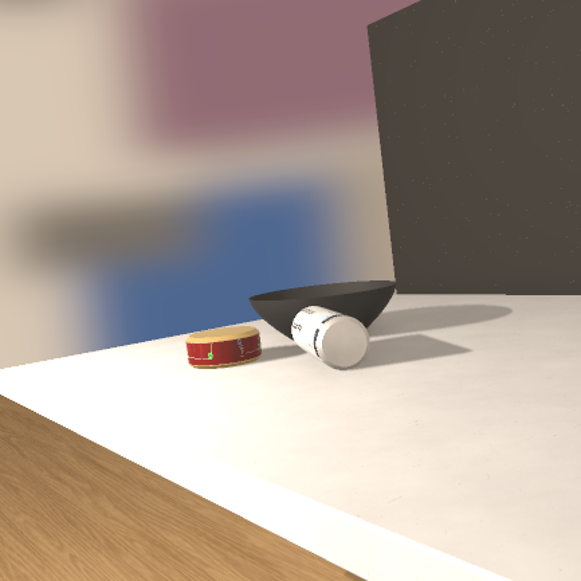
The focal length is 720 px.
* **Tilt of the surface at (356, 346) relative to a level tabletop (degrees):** 90
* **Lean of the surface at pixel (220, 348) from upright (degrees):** 1
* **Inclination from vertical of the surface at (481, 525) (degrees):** 90
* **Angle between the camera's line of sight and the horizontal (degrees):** 4
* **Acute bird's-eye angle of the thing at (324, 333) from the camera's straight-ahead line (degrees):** 11
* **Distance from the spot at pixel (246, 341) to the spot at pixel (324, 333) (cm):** 13.2
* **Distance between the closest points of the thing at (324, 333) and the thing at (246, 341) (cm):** 3.7
